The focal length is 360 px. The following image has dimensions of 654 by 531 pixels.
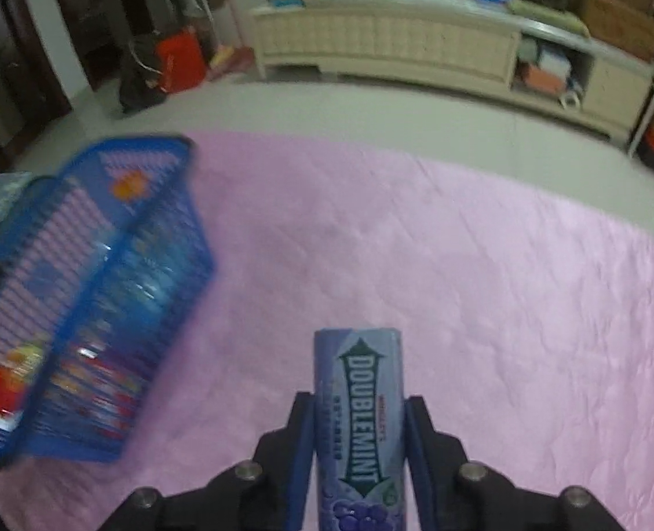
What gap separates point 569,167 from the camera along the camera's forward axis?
40.66 inches

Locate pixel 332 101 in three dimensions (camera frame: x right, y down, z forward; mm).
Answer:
(9, -684, 1360)

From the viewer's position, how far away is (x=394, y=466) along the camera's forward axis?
9.2cm

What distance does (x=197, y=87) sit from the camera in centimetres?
167.7

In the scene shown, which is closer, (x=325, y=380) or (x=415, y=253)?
(x=325, y=380)

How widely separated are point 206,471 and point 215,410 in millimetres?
49

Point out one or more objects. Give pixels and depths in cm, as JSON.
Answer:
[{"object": "pink tabletop", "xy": [559, 325], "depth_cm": 25.9}, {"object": "purple Doublemint gum pack", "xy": [360, 440], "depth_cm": 9.4}]

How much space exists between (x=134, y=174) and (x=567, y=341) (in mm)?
422

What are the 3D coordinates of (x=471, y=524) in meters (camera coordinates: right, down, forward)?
(0.030, 0.055, 0.056)

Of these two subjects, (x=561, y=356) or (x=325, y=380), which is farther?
(x=561, y=356)

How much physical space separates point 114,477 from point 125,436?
0.046m

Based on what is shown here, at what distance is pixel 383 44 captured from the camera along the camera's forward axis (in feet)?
4.160

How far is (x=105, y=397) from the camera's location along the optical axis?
0.656 feet

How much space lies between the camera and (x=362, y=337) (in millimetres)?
104

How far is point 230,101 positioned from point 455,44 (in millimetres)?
1006

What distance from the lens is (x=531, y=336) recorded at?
0.257 metres

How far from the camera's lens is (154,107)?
1.644m

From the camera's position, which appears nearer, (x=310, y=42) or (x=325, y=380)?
(x=325, y=380)
